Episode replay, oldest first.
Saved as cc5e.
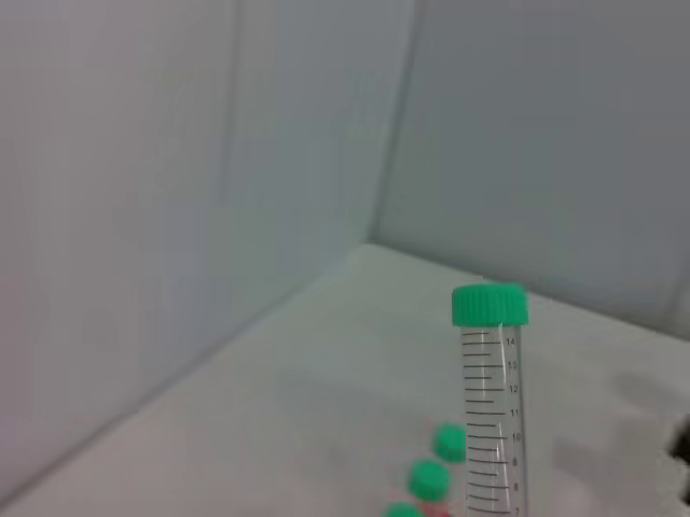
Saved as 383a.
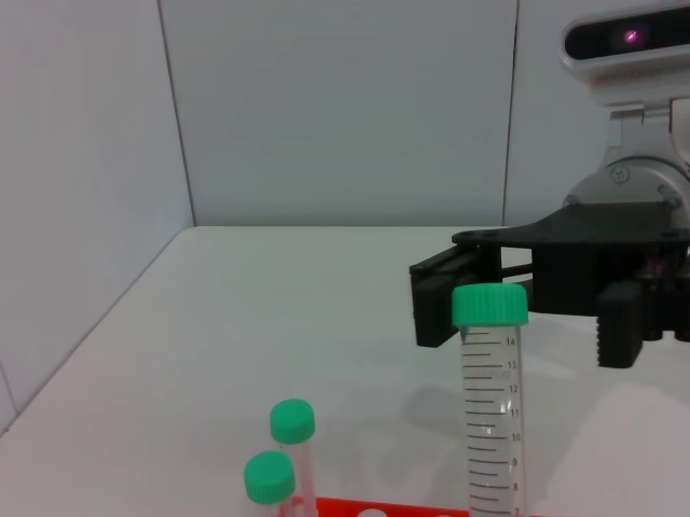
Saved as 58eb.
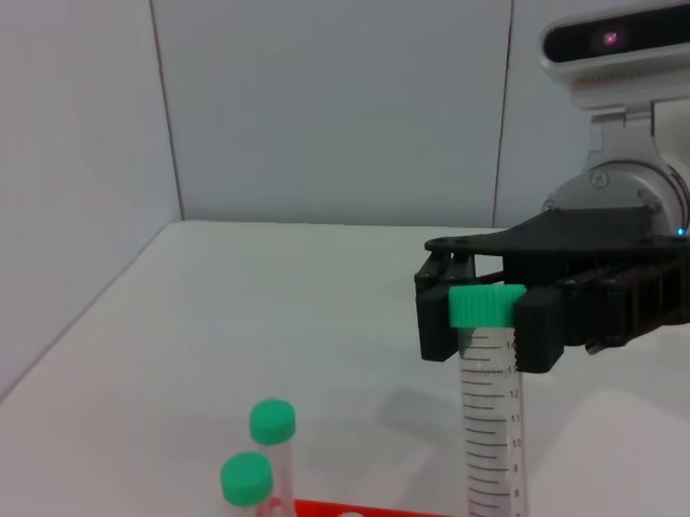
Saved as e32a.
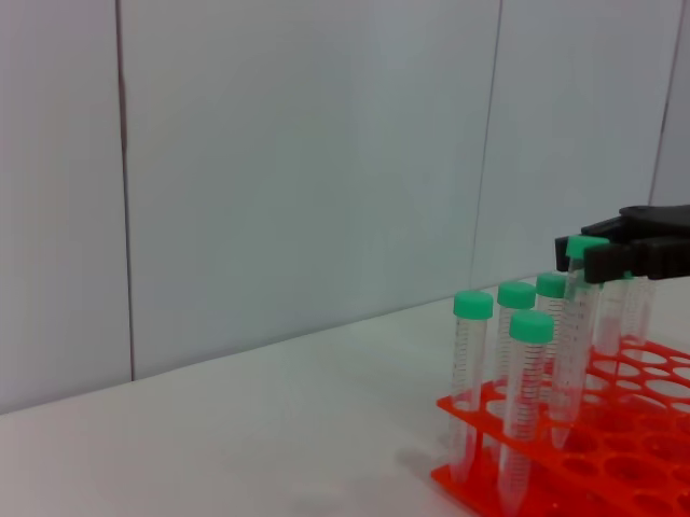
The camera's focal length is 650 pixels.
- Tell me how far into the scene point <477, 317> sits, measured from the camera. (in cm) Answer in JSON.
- {"estimate_cm": 35.1}
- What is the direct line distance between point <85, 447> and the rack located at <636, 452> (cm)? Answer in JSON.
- {"estimate_cm": 31.7}
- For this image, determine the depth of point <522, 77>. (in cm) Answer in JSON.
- {"estimate_cm": 71.2}
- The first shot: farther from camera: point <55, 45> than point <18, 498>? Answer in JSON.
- {"estimate": false}
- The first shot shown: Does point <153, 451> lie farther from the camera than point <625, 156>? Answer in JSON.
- {"estimate": false}
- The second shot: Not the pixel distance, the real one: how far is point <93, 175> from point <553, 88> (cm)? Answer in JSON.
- {"estimate_cm": 47.9}
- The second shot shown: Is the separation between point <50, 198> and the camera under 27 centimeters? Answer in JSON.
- {"estimate": false}
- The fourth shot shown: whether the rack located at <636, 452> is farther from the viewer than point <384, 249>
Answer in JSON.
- {"estimate": false}
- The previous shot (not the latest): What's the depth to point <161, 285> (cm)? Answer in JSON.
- {"estimate_cm": 65.7}
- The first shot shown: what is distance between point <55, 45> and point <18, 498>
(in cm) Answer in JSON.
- {"estimate_cm": 28.4}
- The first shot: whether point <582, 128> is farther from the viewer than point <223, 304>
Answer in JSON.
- {"estimate": true}
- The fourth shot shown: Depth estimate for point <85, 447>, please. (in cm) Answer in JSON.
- {"estimate_cm": 41.1}
